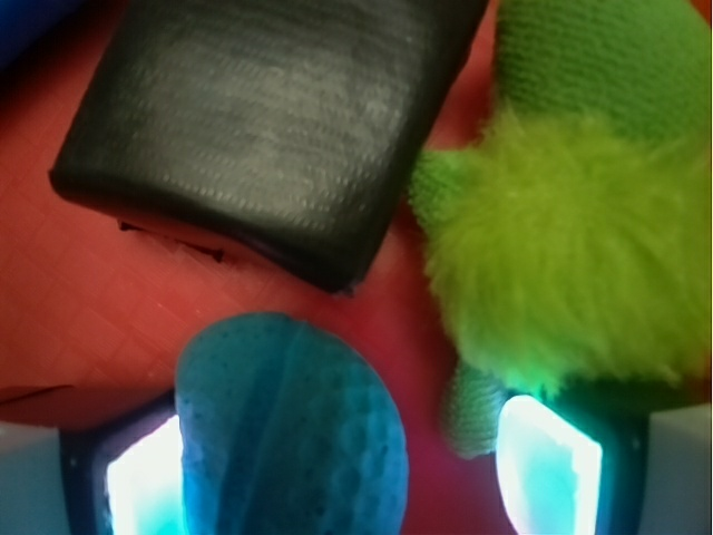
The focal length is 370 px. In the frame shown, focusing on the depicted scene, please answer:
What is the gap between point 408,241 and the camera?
3.37 inches

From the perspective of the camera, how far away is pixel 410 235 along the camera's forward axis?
0.281 feet
